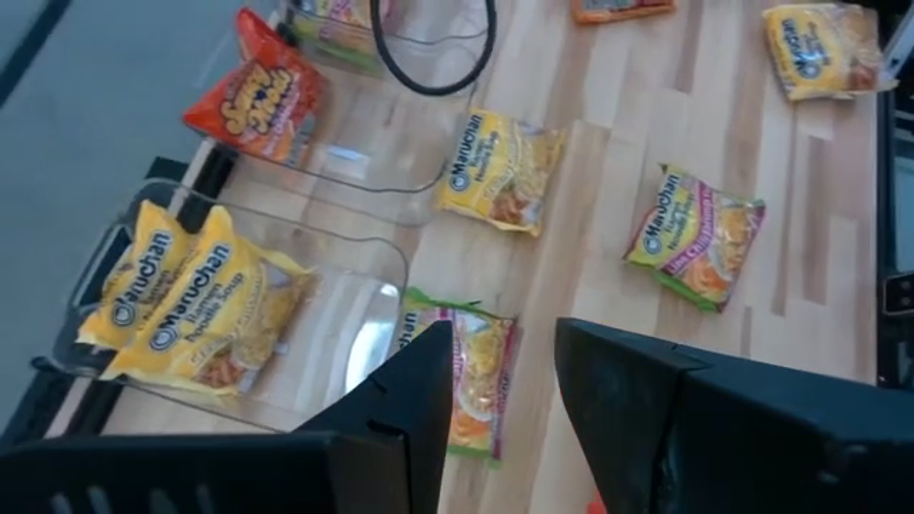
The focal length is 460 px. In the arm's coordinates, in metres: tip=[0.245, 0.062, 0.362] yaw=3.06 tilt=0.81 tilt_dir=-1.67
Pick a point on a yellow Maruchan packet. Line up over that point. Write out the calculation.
Yellow Maruchan packet: pixel (506, 156)
Where the gripper would land: (468, 449)
Gap right in the picture ≈ 0.042 m
Gap up in the picture ≈ 0.285 m
Picture right, in the arm's axes = (cos(yaw), sin(yaw)) = (cos(3.06), sin(3.06)) = (-0.997, 0.082)
Picture up, in the arm's axes = (-sin(yaw), cos(yaw)) = (-0.082, -0.997)
Move = gap right × picture right + gap up × picture up = 0.042 × (-0.997, 0.082) + 0.285 × (-0.082, -0.997) = (-0.065, -0.281) m
Goal = tip + move = (0.245, 0.062) + (-0.065, -0.281) = (0.180, -0.219) m
Distance to move = √((-0.065)² + (-0.281)²) = 0.288 m
Lined up before moving (within 0.02 m)? 0.288 ≥ 0.02, so no
